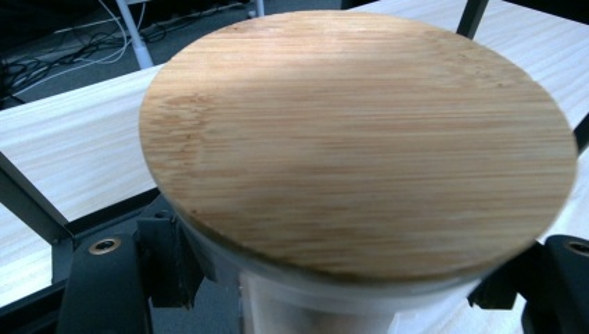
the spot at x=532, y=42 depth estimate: 32.6 centimeters.
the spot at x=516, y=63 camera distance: 29.8 centimeters.
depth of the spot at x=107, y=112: 26.5 centimeters.
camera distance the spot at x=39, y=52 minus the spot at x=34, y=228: 159.7 centimeters.
